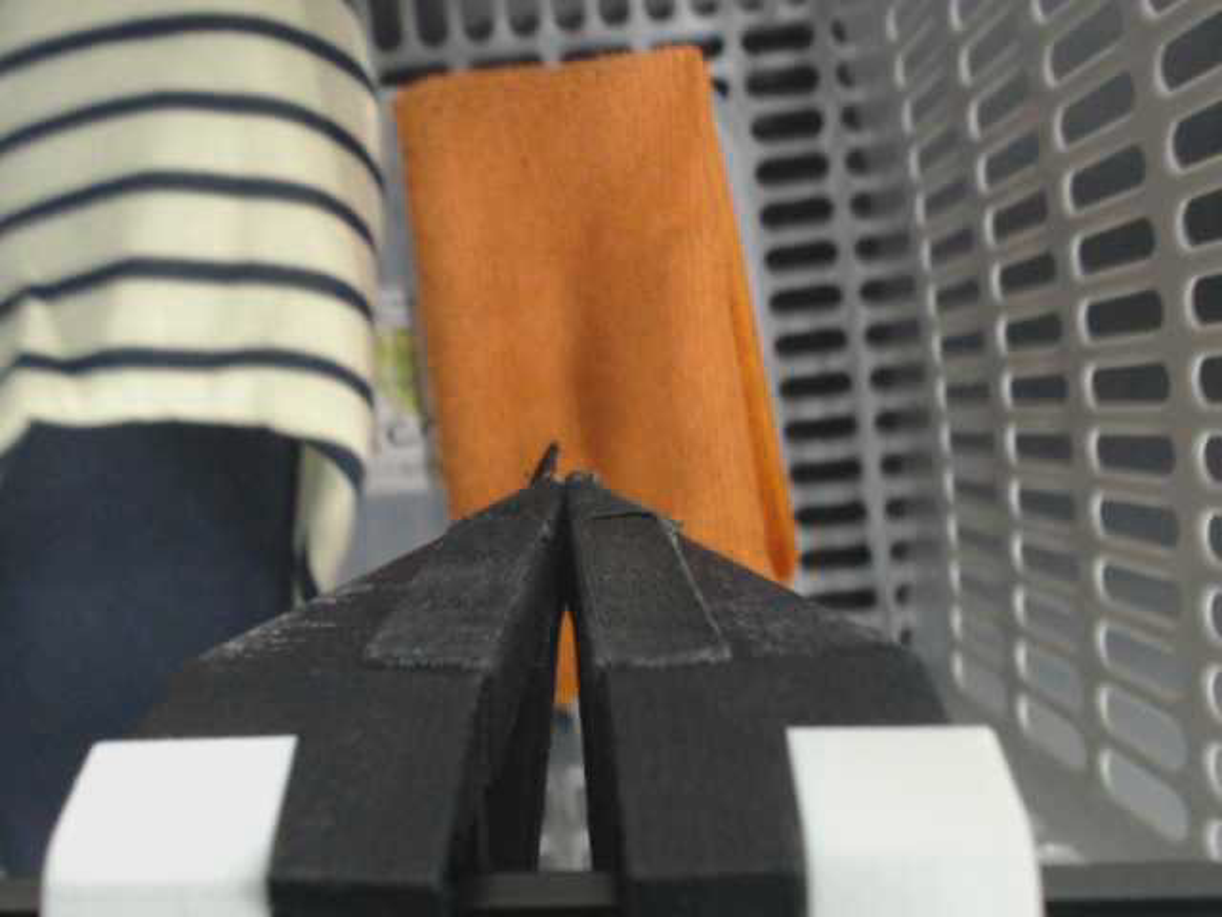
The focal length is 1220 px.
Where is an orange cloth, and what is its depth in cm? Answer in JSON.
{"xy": [581, 287], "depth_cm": 27.9}
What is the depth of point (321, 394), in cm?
25.4
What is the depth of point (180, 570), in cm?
26.1
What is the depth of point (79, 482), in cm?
25.7
